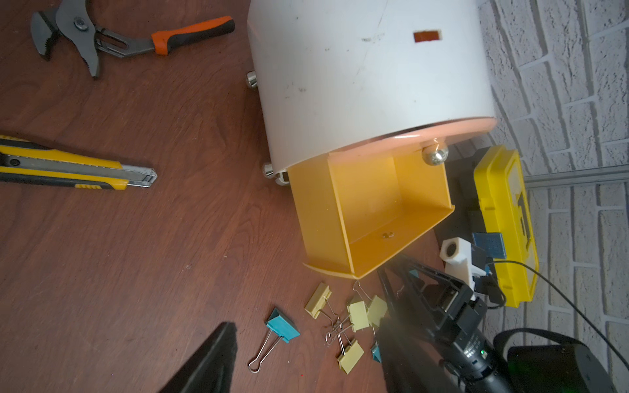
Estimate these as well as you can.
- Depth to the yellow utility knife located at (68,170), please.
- 207 mm
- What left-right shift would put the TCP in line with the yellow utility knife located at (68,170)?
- left 227 mm
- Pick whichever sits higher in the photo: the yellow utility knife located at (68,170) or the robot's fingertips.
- the yellow utility knife located at (68,170)
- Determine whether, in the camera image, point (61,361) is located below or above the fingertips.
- below
